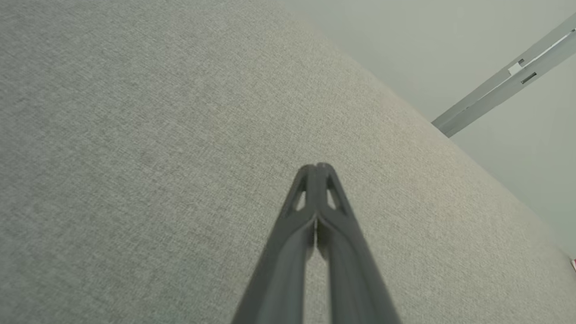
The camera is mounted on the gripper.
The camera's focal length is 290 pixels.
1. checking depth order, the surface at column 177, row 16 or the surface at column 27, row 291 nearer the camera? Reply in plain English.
Closer: the surface at column 27, row 291
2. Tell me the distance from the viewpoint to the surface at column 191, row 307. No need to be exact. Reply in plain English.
6 inches or so.
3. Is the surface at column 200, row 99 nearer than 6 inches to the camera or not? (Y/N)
N
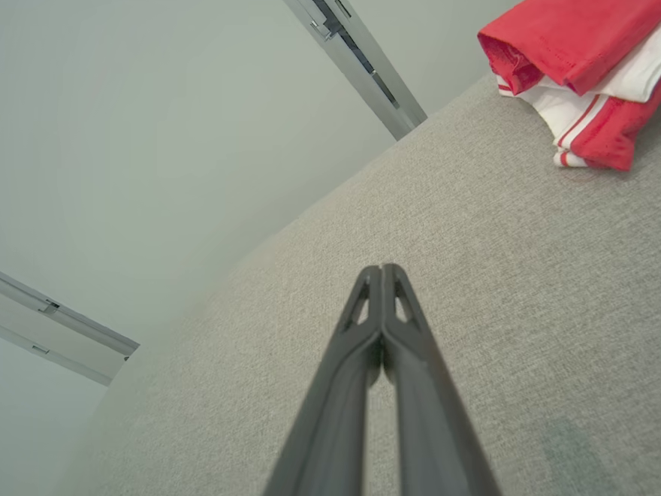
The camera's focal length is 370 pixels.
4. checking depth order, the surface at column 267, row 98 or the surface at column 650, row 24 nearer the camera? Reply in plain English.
Closer: the surface at column 650, row 24
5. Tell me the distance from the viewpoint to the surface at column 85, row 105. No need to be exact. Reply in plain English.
29 inches or so.
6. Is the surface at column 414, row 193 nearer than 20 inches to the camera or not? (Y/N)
Y
